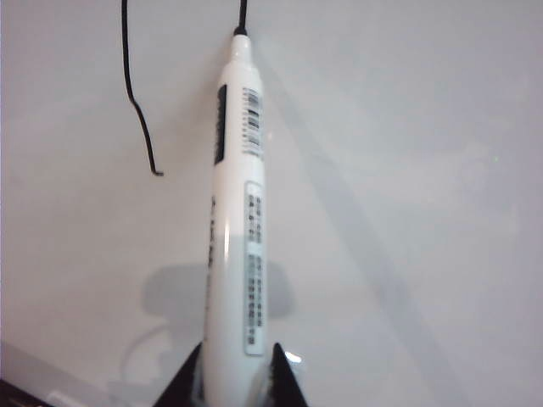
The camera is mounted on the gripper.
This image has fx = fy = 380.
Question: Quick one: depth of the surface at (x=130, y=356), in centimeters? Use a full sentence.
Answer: Measured from the camera, the surface at (x=130, y=356) is 33.8 cm away.

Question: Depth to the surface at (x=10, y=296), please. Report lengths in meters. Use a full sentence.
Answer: The surface at (x=10, y=296) sits 0.353 m from the camera.

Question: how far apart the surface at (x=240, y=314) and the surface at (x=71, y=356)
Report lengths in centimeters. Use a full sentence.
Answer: Measured in 3D, the distance from the surface at (x=240, y=314) to the surface at (x=71, y=356) is 32.9 cm.

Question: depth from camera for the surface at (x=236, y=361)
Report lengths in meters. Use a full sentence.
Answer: The surface at (x=236, y=361) lies at roughly 0.088 m from the camera.

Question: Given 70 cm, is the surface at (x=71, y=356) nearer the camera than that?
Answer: yes

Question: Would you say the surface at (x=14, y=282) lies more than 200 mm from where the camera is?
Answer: yes

